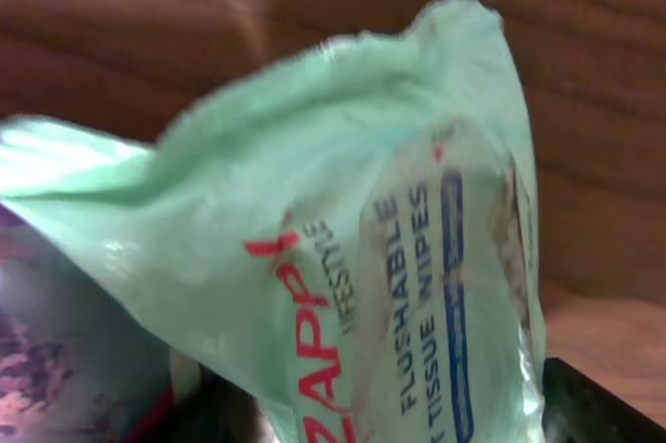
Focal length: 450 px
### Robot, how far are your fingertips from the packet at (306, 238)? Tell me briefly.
About 49 millimetres from the packet at (306, 238).

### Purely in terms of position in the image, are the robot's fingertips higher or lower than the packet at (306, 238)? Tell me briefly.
In the image, the robot's fingertips appear lower than the packet at (306, 238).

